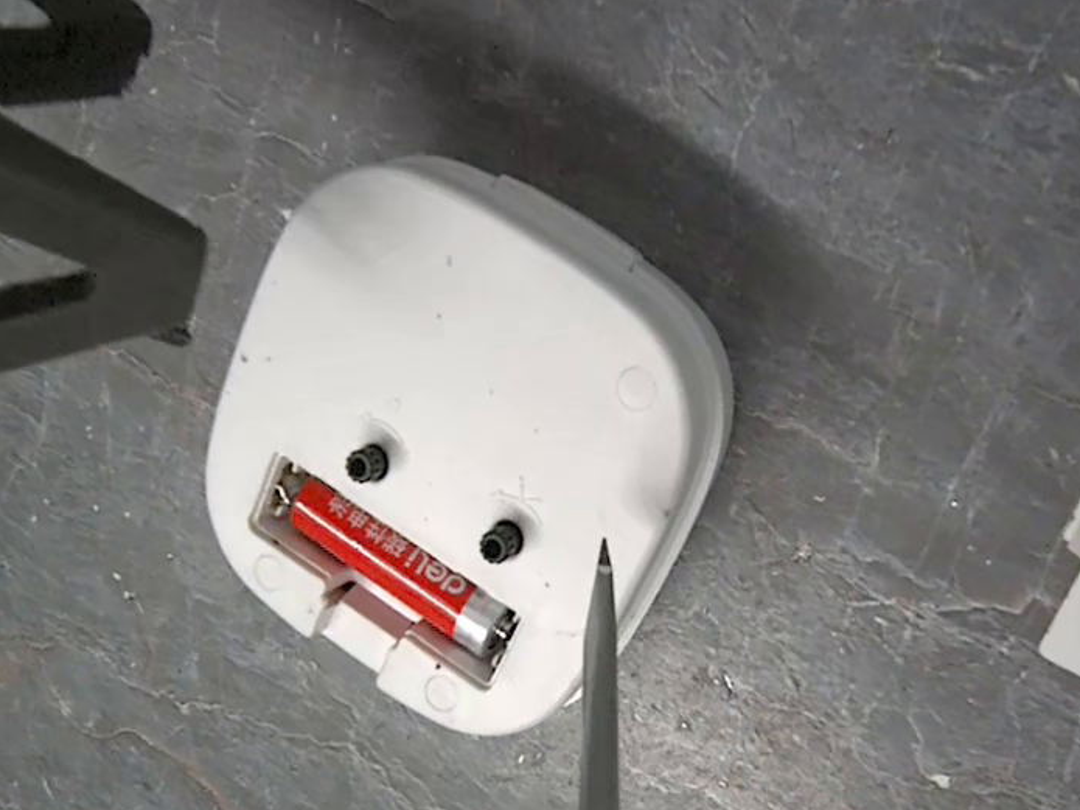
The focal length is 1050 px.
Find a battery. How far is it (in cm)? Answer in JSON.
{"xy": [333, 523], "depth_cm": 21.1}
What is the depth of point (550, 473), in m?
0.192
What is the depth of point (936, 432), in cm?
20.5
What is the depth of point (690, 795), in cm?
23.9
